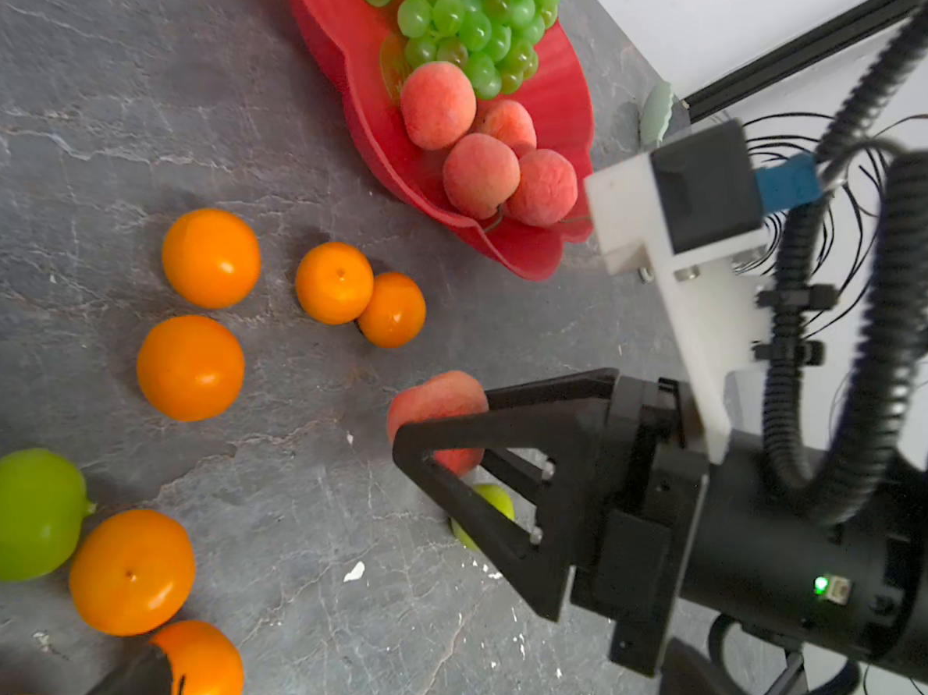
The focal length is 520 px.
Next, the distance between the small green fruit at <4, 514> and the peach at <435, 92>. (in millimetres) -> 249 millimetres
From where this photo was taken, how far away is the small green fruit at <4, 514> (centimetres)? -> 12.7 centimetres
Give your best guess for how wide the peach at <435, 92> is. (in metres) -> 0.040 metres
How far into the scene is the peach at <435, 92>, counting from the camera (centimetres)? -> 27.4 centimetres
